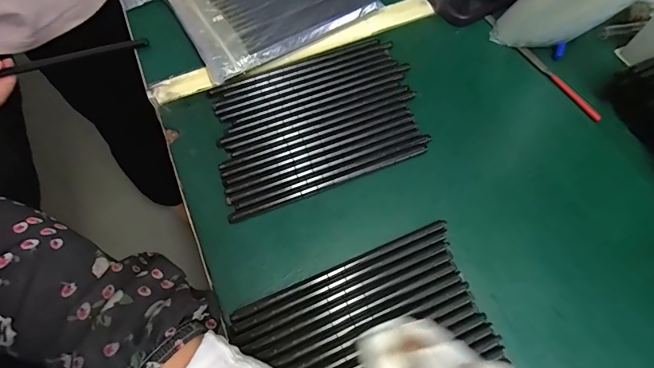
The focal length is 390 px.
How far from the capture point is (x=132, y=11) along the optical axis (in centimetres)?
42.4

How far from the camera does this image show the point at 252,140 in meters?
0.343

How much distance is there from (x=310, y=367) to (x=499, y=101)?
33.7 centimetres

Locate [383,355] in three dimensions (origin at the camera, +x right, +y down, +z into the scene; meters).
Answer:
(0.032, 0.098, 0.224)

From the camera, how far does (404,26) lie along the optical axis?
1.370ft

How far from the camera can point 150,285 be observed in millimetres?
245

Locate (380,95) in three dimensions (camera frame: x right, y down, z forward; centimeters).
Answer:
(5.0, -8.2, 36.5)

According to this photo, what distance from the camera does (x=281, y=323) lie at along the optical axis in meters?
0.274

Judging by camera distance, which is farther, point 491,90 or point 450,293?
point 491,90

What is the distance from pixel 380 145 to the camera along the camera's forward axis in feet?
1.117

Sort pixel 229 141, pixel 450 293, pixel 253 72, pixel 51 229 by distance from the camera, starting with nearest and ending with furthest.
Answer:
pixel 51 229 < pixel 450 293 < pixel 229 141 < pixel 253 72

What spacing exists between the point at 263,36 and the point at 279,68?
0.113 feet

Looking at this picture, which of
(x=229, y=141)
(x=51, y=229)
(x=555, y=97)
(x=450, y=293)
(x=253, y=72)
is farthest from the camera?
(x=555, y=97)

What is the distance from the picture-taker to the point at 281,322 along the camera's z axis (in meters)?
0.274

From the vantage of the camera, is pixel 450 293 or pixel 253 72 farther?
pixel 253 72

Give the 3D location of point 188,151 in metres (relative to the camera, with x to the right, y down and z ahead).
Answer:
(-0.121, -0.029, 0.343)

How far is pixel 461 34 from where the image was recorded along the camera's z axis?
0.407 meters

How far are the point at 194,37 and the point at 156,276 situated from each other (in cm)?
24.0

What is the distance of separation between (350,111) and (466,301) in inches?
7.28

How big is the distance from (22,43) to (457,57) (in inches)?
18.64

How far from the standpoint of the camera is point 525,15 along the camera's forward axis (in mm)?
368

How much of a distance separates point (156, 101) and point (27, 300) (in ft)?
0.686

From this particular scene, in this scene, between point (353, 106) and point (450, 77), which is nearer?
point (353, 106)
